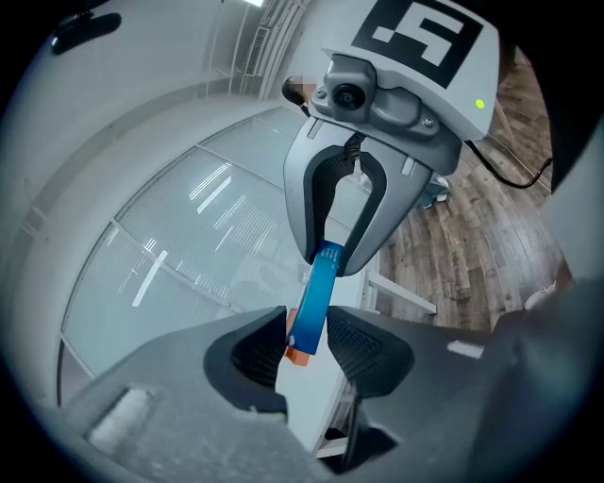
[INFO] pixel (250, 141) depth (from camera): 1.5m
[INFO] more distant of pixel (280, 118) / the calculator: not in the image
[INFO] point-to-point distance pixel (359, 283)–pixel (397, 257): 1.1m
